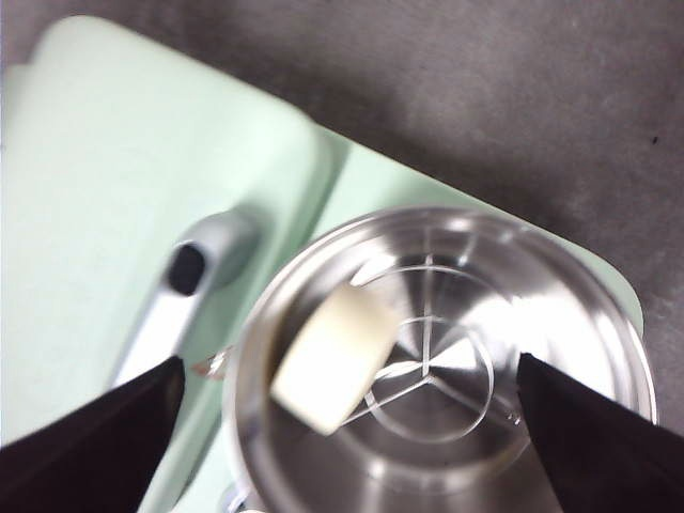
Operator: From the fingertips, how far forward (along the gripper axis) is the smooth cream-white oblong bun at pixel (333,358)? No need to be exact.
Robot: 59 mm.
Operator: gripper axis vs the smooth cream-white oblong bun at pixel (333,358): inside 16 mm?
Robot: No.
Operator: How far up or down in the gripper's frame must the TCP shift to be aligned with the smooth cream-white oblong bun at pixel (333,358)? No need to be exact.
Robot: Down by 35 mm.
